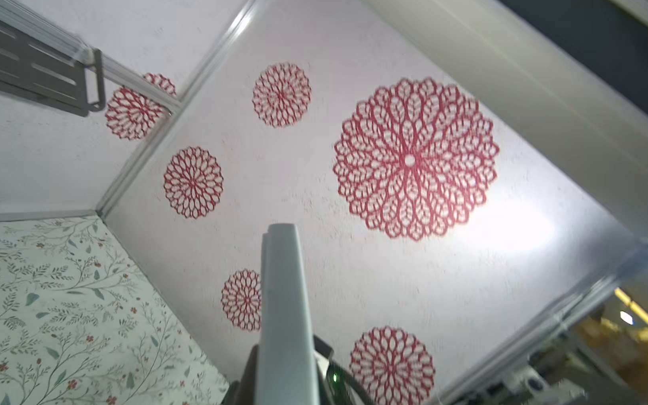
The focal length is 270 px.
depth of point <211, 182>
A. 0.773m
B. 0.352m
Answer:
A.
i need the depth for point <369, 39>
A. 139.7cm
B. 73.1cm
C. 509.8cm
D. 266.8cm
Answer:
B.
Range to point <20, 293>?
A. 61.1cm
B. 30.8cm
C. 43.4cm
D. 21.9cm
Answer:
C.
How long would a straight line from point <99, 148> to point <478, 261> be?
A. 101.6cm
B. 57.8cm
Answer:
A.
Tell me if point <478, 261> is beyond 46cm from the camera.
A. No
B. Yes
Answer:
B.
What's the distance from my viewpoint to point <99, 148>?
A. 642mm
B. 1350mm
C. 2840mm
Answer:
A.
